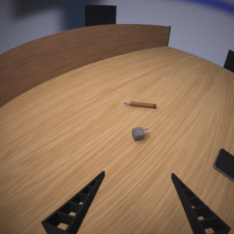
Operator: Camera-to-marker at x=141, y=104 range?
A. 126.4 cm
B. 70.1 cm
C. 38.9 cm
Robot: C. 38.9 cm
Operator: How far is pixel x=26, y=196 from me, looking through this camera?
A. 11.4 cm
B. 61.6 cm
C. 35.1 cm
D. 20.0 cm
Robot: D. 20.0 cm
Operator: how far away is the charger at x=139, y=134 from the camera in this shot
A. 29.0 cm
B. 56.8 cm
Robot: A. 29.0 cm
